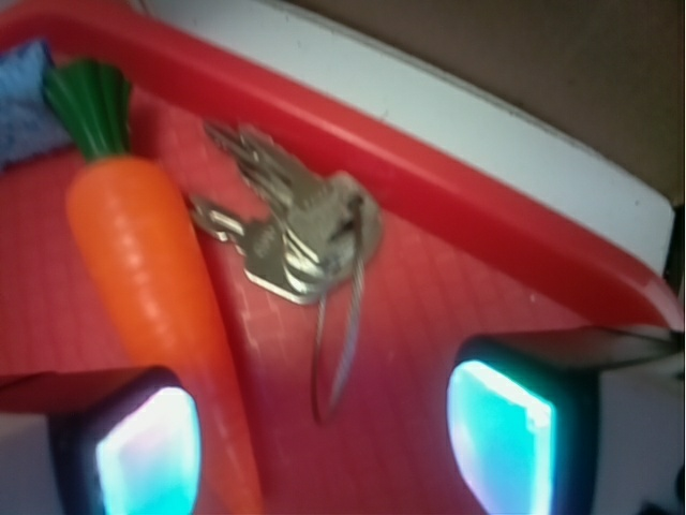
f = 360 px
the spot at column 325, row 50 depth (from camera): 13.1 cm
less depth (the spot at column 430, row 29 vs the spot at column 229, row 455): the spot at column 229, row 455
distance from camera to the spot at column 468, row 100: 13.0 cm
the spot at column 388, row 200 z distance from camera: 10.8 cm
